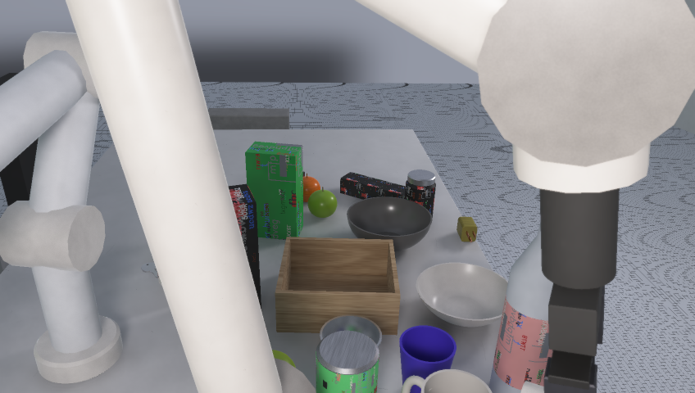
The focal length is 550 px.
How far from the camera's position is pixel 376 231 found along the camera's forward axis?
1116 millimetres

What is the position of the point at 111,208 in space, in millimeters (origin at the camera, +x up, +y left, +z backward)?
(-25, 506, -1185)

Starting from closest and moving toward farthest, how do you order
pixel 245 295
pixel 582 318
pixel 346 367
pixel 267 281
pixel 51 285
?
pixel 582 318
pixel 245 295
pixel 346 367
pixel 51 285
pixel 267 281

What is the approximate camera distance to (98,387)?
72.7 cm

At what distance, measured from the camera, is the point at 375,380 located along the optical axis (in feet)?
2.12

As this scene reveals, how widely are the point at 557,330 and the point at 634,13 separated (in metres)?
0.19

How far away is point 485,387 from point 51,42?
652 mm

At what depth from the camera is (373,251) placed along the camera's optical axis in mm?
956

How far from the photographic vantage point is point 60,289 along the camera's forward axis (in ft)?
2.27

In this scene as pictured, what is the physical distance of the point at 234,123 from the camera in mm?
2713

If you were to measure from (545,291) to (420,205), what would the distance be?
0.49 meters

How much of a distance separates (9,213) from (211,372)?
0.37 metres

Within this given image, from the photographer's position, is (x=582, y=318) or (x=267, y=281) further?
(x=267, y=281)

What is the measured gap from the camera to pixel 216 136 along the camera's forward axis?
1609 mm

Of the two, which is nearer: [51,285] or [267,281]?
[51,285]

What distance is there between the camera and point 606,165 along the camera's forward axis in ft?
0.97

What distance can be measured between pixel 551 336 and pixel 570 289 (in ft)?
0.10

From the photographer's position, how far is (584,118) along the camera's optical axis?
270mm

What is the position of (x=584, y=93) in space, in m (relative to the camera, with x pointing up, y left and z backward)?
(0.049, -0.114, -0.266)

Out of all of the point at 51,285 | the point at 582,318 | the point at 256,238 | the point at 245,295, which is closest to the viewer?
the point at 582,318

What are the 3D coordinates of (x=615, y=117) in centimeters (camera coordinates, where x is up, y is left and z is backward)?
(3.8, -12.9, -26.5)

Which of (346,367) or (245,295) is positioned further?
(346,367)

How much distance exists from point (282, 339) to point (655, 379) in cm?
158.8
